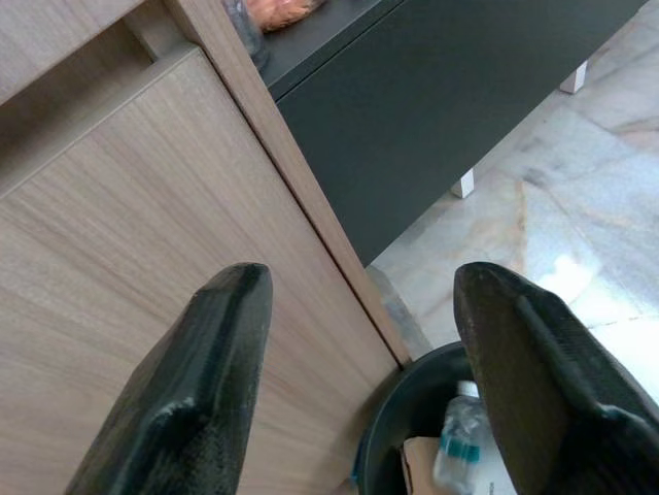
Depth estimate for pixel [8, 132], please.
Answer:
16 centimetres
Which one is farther, camera-wise: pixel [287, 149] or pixel [523, 302]?
Answer:
pixel [287, 149]
For my depth test, please say which of pixel [534, 120] and pixel [277, 453] is the farther object.
Answer:
pixel [534, 120]
How far is it from pixel [458, 480] over to pixel [277, 453]?
Answer:
23 centimetres
What's the range from the camera to pixel [458, 480]?
Answer:
50 centimetres
